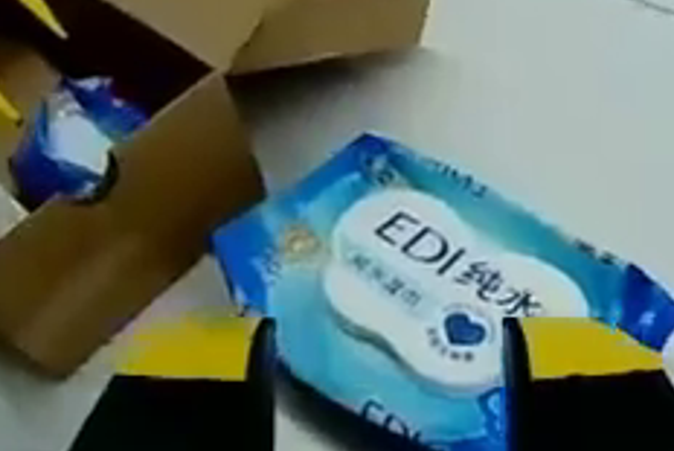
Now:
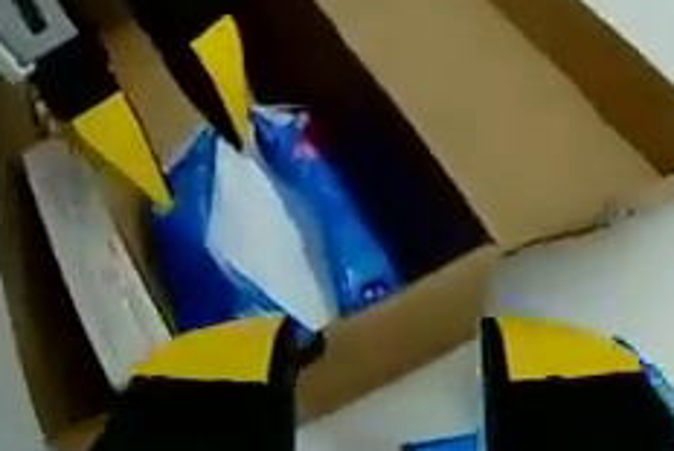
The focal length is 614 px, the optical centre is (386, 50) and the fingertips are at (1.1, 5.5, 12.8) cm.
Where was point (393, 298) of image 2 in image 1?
[153, 118]
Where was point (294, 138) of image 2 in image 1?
[104, 95]
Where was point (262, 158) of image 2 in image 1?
[83, 110]
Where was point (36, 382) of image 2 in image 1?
out of view
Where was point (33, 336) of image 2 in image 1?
out of view
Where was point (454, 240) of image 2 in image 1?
[191, 79]
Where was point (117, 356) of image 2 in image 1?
out of view
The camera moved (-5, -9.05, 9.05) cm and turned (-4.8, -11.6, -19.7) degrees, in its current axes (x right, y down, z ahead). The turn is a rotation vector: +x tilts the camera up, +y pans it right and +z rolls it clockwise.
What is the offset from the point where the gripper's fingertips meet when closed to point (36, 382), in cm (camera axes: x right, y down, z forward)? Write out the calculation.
Match in image 1: out of view, so can't triangulate
Estimated depth ≈ 14.2 cm
Right of the camera ≈ -10.5 cm
Down from the camera ≈ 9.9 cm
From the fingertips = (right, down, depth) - fingertips = (-10.5, 9.9, 14.2) - (1.1, 5.5, 12.8) = (-11.6, 4.4, 1.4) cm
Is that point where the fingertips would close? no
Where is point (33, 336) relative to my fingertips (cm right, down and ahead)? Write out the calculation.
Match in image 1: out of view, so can't triangulate
Estimated depth ≈ 16.1 cm
Right of the camera ≈ -11.6 cm
Down from the camera ≈ 9.4 cm
From the fingertips = (right, down, depth) - fingertips = (-11.6, 9.4, 16.1) - (1.1, 5.5, 12.8) = (-12.7, 3.9, 3.3) cm
Is that point where the fingertips would close? no
